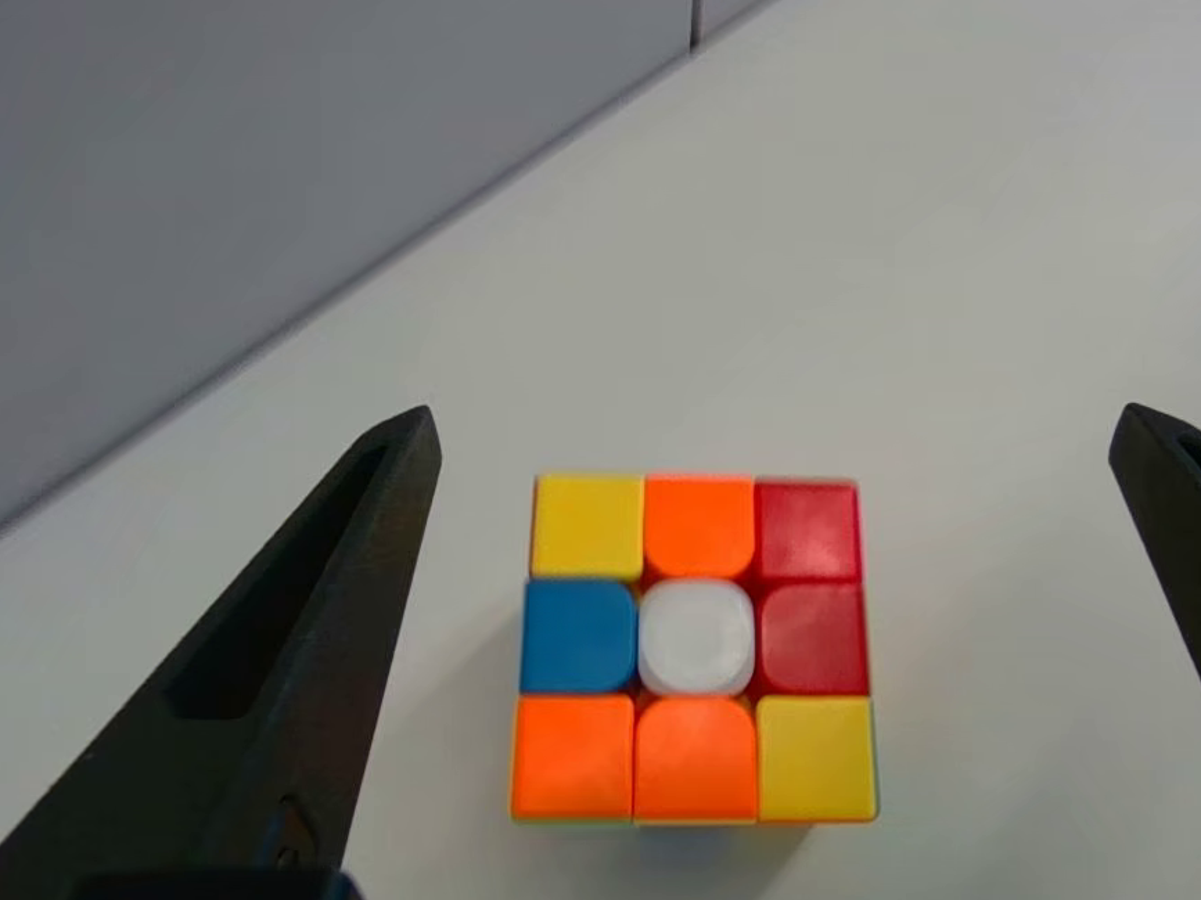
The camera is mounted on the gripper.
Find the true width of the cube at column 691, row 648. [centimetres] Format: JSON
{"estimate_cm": 5.7}
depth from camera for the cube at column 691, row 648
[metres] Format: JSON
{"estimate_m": 0.147}
